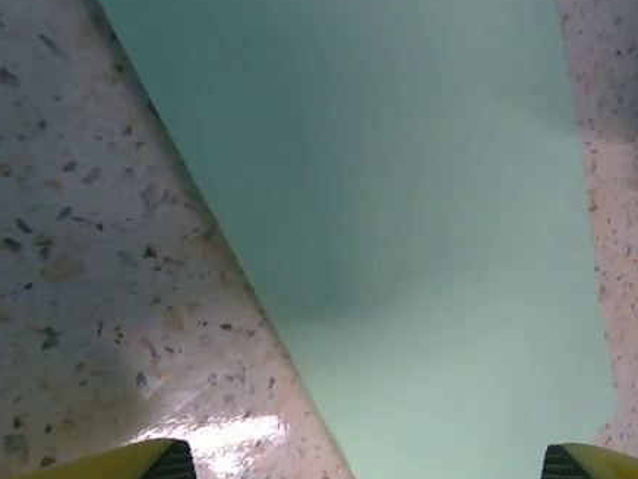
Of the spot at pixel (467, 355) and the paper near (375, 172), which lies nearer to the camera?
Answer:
The paper near (375, 172).
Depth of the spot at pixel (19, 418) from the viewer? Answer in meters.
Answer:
0.093 meters.
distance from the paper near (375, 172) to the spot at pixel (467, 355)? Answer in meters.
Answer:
0.057 meters.
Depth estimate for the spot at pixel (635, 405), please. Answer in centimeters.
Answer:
19.5 centimeters.
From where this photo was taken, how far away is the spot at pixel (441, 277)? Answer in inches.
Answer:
5.2 inches.
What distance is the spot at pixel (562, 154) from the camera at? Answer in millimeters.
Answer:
147 millimeters.
